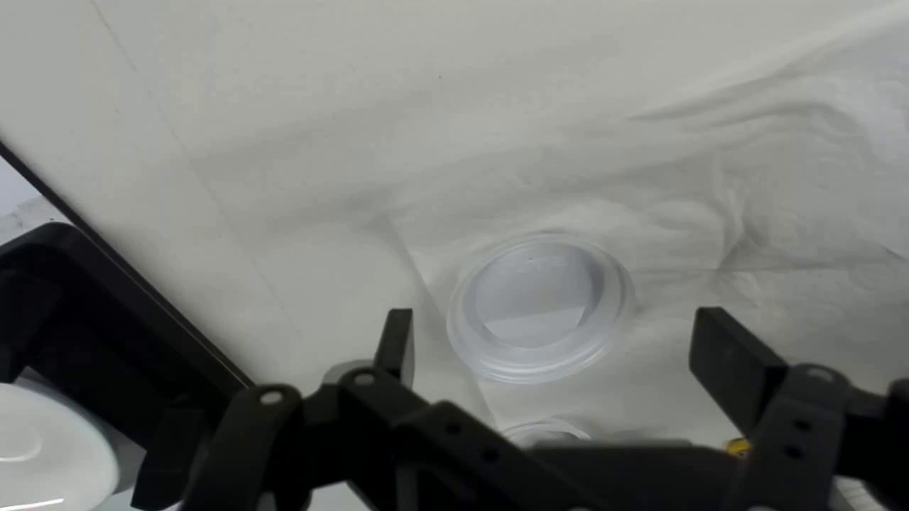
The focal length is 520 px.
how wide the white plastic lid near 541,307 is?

The white plastic lid near 541,307: about 0.090 m.

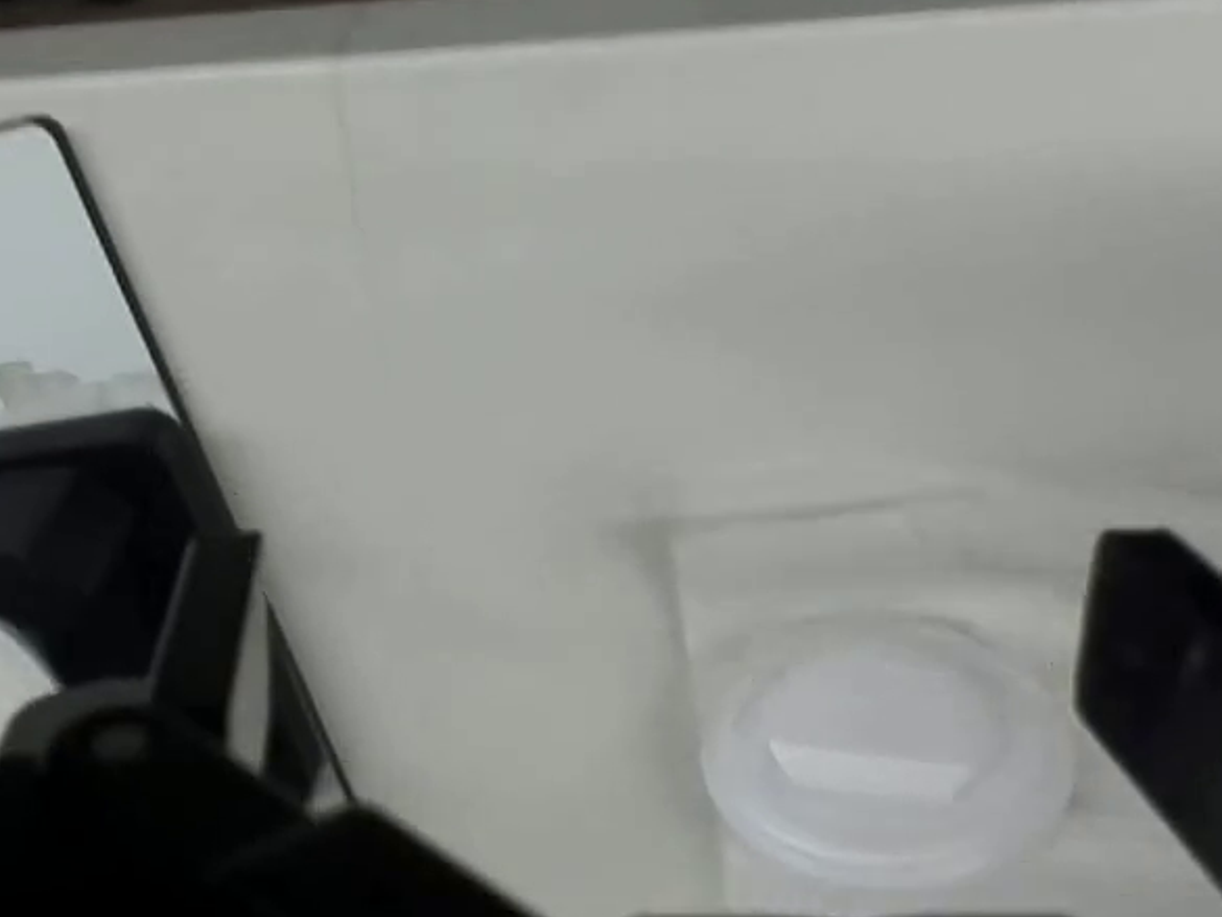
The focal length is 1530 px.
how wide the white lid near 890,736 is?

The white lid near 890,736: about 0.097 m.

